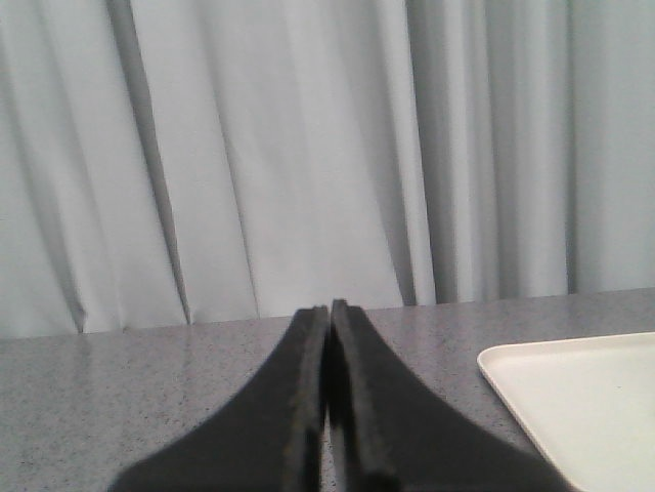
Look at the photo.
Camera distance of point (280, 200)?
64.1cm
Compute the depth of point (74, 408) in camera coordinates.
44.6cm
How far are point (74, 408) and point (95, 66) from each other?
38.1cm
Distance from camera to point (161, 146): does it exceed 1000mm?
no
